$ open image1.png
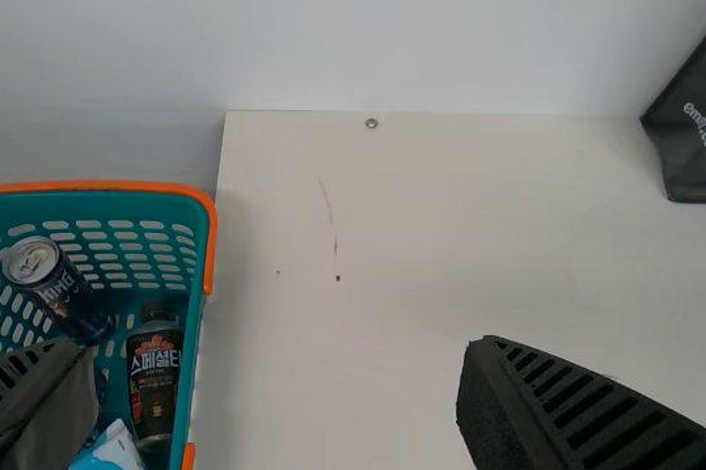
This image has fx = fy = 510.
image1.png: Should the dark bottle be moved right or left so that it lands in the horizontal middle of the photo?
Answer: right
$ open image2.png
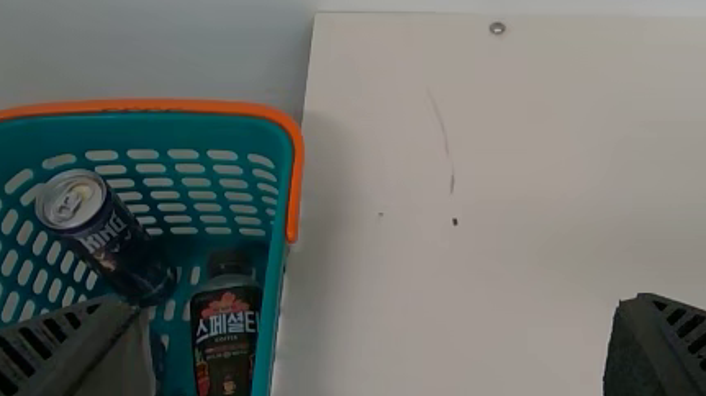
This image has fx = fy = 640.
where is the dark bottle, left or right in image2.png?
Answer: left
